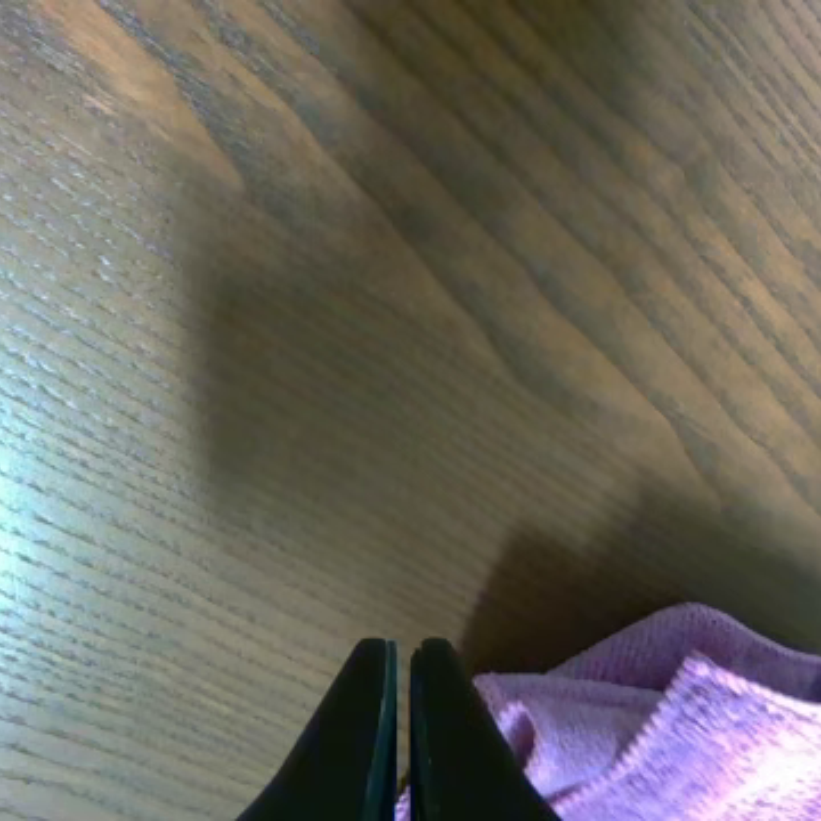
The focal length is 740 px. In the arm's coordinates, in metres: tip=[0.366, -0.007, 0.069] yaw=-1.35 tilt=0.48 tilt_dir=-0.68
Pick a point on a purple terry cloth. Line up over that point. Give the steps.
Purple terry cloth: pixel (694, 721)
Going straight down, the gripper lands at: (262, 507)
Offset right in the picture ≈ 0.082 m
Offset up in the picture ≈ -0.042 m
Picture right, in the arm's axes = (cos(yaw), sin(yaw)) = (cos(-1.35), sin(-1.35)) = (0.219, -0.976)
Picture up, in the arm's axes = (-sin(yaw), cos(yaw)) = (0.976, 0.219)
Move = offset right * picture right + offset up * picture up = 0.082 * (0.219, -0.976) + (-0.042) * (0.976, 0.219) = (-0.023, -0.089) m
New position = tip + move = (0.366, -0.007) + (-0.023, -0.089) = (0.343, -0.096) m
Distance to move = sqrt((-0.023)^2 + (-0.089)^2) = 0.092 m
Lined up before moving (within 0.02 m)? 0.092 >= 0.02, so no
